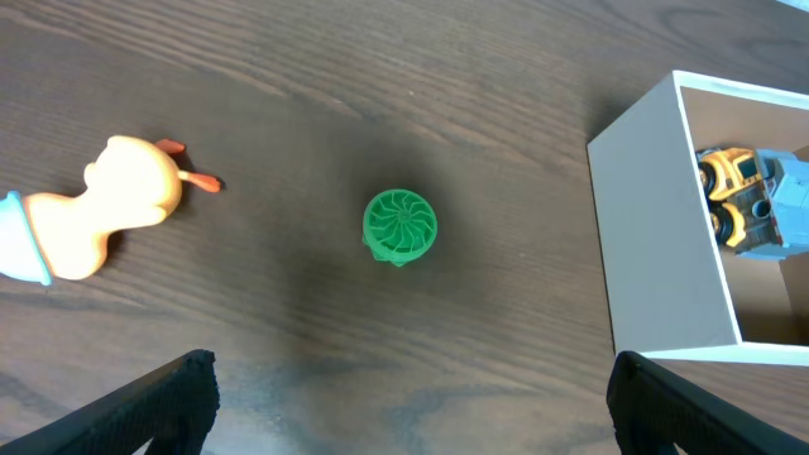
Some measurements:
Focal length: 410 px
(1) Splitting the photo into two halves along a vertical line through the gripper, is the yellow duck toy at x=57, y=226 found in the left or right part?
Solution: left
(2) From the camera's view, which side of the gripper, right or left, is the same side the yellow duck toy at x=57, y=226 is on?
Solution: left
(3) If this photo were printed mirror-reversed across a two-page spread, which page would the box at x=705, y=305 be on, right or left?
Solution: left
